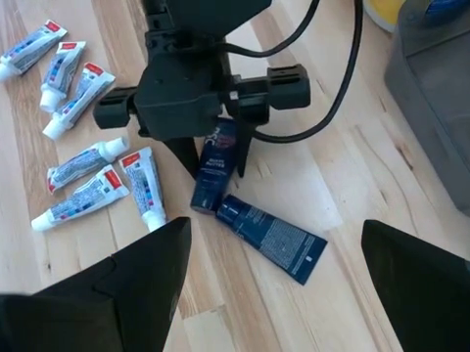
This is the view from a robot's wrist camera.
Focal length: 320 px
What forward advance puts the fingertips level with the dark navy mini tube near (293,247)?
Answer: Roughly 15.7 centimetres.
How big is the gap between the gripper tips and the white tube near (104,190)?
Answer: Roughly 27.3 centimetres.
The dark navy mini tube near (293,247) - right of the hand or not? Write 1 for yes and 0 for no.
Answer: 1
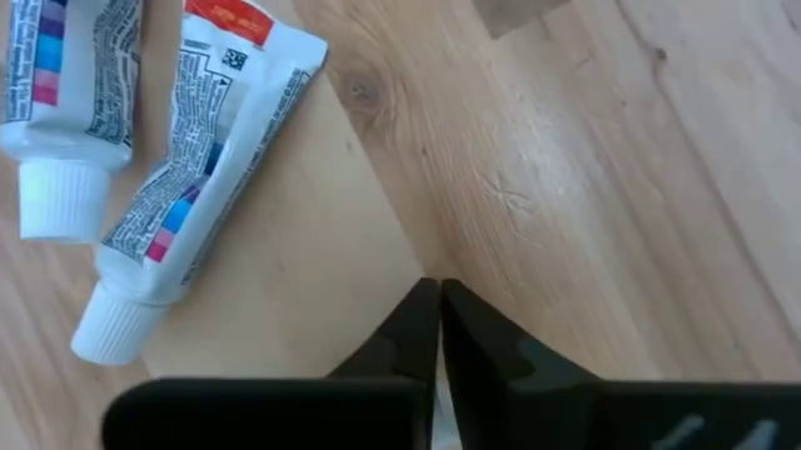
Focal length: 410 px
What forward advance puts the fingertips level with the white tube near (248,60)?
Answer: Roughly 0.7 centimetres.
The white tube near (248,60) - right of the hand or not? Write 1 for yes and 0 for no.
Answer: 0
